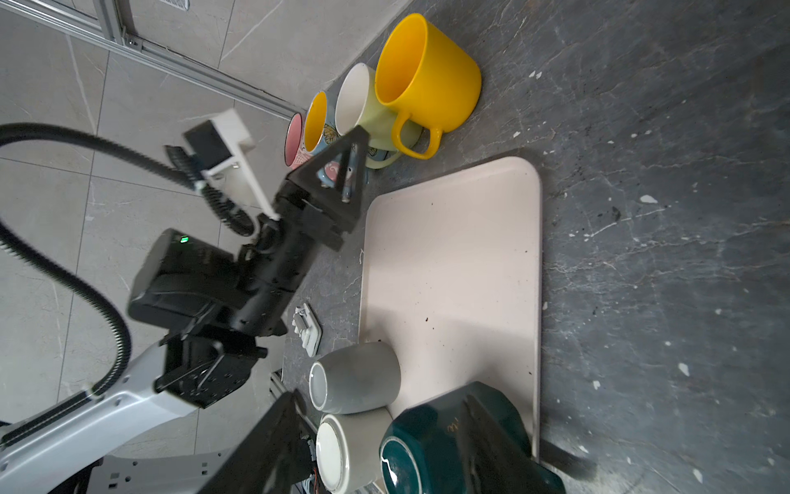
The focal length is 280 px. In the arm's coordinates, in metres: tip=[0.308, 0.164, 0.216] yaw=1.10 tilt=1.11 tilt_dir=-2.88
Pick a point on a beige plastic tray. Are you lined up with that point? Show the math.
Beige plastic tray: pixel (451, 268)
Where the gripper would land, going straight down: (585, 359)
Gap right in the image ~ -0.117 m
Gap up in the image ~ 0.084 m
Image right, in the arm's axes = (cos(yaw), sin(yaw)) = (cos(1.10), sin(1.10)) = (0.454, 0.891)
Image up, in the arm's axes = (-sin(yaw), cos(yaw)) = (-0.891, 0.454)
Move = gap right * image right + gap up * image up = -0.117 * (0.454, 0.891) + 0.084 * (-0.891, 0.454) = (-0.128, -0.066) m
Target = tip + move = (0.308, 0.164) + (-0.128, -0.066) = (0.180, 0.098) m
Distance to move = sqrt((-0.128)**2 + (-0.066)**2) = 0.144 m
Lined up (within 0.02 m)? 0.144 >= 0.02, so no
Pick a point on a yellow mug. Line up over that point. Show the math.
Yellow mug: pixel (429, 79)
Where the gripper would land, going straight down: (585, 359)
Gap right in the image ~ -0.060 m
Gap up in the image ~ 0.241 m
Image right, in the arm's axes = (cos(yaw), sin(yaw)) = (cos(1.10), sin(1.10)) = (0.454, 0.891)
Image up, in the arm's axes = (-sin(yaw), cos(yaw)) = (-0.891, 0.454)
Move = gap right * image right + gap up * image up = -0.060 * (0.454, 0.891) + 0.241 * (-0.891, 0.454) = (-0.242, 0.056) m
Target = tip + move = (0.308, 0.164) + (-0.242, 0.056) = (0.066, 0.220) m
Distance to move = sqrt((-0.242)**2 + 0.056**2) = 0.248 m
Lined up before moving (within 0.02 m)? 0.248 >= 0.02, so no
